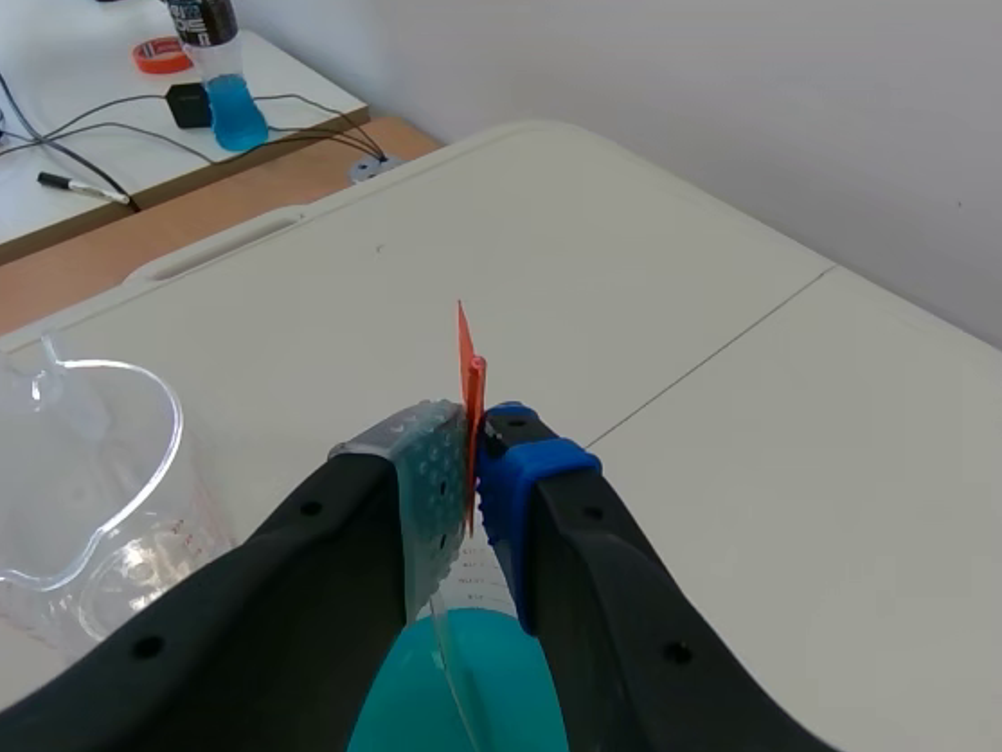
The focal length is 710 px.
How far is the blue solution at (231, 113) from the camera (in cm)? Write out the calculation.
Actual size ≈ 6.0 cm
Edge pixels: (212, 123), (254, 102)
Apparent size = √((254 - 212)² + (123 - 102)²) = 47 px
Distance from the camera = focal length · actual size / apparent size = 710 · 6.0 / 47 = 90.6 cm
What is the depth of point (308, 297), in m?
0.411
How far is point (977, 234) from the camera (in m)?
0.492
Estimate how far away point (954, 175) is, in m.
0.483
